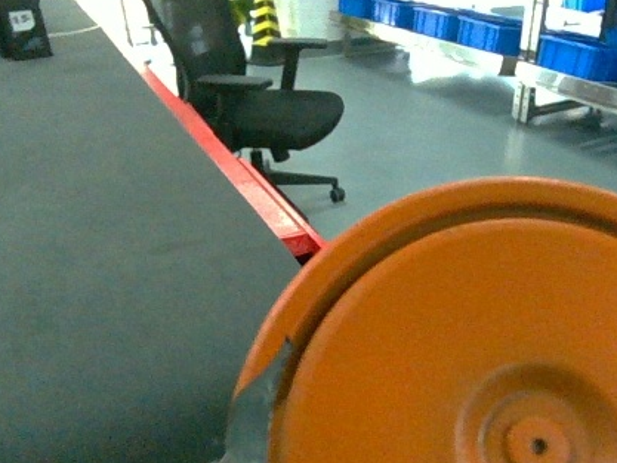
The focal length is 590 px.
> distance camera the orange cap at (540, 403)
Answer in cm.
7.5 centimeters
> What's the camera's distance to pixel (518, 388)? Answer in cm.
7.6 centimeters
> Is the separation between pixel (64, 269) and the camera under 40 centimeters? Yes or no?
no
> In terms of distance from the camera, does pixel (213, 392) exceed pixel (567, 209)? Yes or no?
yes
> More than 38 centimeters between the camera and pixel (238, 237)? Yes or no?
yes
